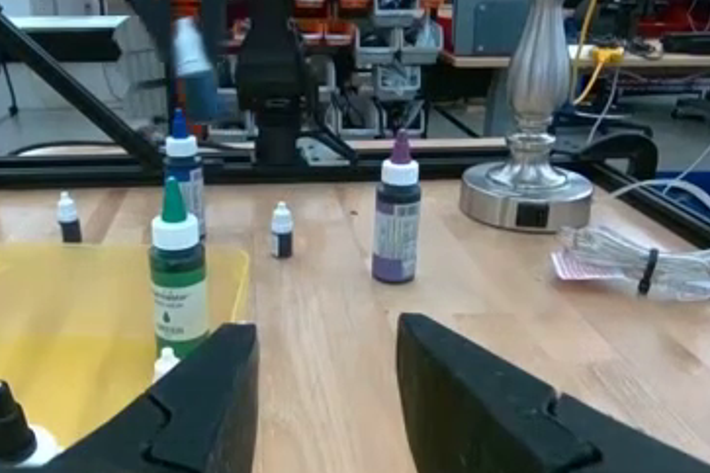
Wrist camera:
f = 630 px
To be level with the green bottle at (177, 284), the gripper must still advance 24 cm.
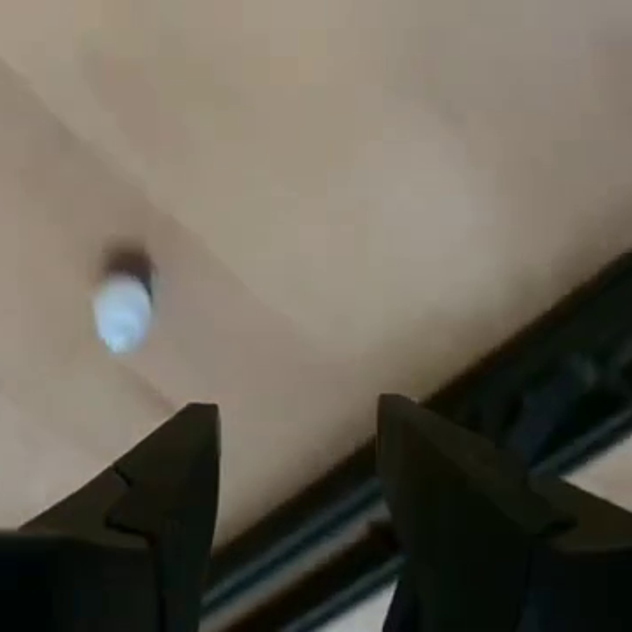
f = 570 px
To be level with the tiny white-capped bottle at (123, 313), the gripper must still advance 7 cm.
